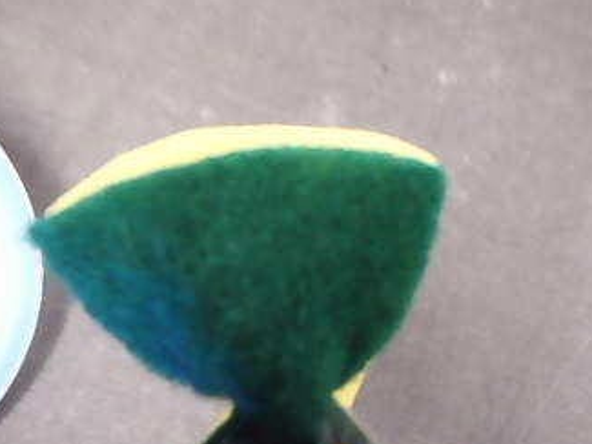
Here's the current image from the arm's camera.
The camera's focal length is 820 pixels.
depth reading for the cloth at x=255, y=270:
117 millimetres
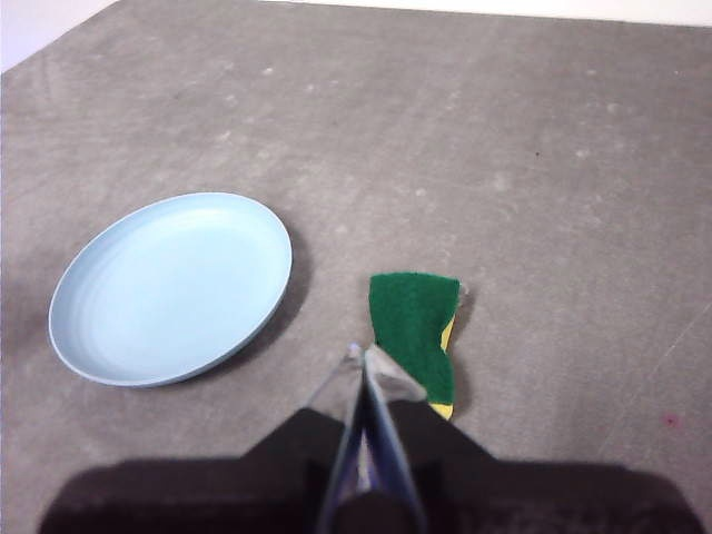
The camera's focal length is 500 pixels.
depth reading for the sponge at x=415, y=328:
343 millimetres
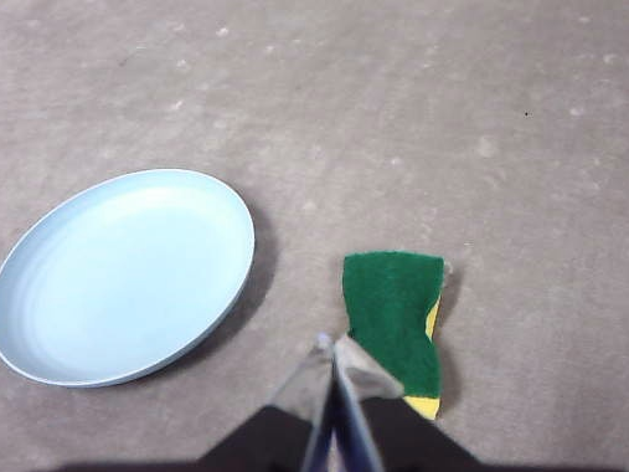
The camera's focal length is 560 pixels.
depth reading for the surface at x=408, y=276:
354 millimetres
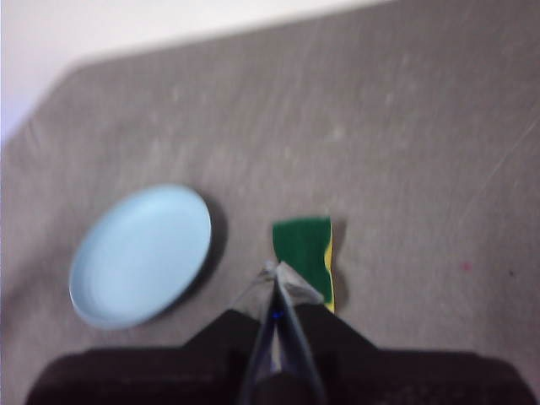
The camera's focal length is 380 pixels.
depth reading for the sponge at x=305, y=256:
395 millimetres
